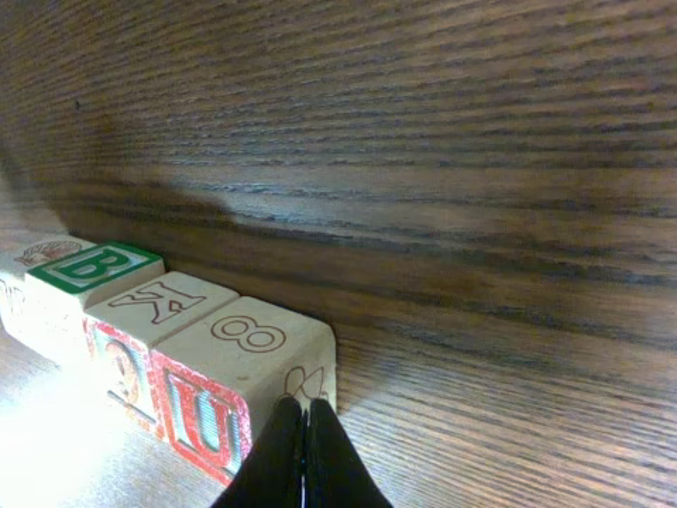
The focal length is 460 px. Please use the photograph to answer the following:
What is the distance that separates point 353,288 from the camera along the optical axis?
10.4cm

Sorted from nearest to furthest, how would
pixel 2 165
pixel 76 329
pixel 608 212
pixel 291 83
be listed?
pixel 608 212 → pixel 291 83 → pixel 76 329 → pixel 2 165

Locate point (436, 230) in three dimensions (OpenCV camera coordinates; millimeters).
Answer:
(18, -4, 89)

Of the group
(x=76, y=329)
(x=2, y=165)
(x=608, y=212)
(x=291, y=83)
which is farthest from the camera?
(x=2, y=165)

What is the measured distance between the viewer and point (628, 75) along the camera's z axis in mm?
66

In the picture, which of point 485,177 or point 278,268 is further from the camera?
point 278,268

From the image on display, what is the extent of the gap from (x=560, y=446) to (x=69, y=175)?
0.163m

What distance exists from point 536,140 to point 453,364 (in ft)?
0.154

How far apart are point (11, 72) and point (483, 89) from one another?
0.533 ft

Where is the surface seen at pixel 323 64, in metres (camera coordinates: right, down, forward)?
(-0.003, -0.037, 0.089)

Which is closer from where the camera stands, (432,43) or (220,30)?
(432,43)

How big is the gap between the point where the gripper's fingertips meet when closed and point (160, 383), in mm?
34

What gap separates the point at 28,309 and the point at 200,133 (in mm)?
79

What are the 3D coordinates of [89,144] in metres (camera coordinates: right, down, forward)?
(-0.080, -0.035, 0.140)

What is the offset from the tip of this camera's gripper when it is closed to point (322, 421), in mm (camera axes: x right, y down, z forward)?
(5, -5, -15)

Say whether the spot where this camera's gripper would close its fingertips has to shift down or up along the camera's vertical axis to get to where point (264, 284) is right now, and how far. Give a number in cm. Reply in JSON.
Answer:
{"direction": "up", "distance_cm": 2.7}

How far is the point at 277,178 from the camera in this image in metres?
0.105

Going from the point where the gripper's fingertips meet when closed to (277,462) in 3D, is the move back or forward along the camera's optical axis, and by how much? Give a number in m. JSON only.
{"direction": "back", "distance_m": 0.029}

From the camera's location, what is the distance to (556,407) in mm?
88

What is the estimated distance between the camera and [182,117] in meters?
0.115

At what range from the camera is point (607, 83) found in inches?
2.67

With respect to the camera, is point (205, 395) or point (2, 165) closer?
point (205, 395)

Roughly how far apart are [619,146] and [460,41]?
2.9 cm

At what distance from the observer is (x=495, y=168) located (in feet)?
0.261

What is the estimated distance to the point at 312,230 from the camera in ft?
0.342

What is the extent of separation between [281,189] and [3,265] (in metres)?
0.100

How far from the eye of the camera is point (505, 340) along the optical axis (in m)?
0.089
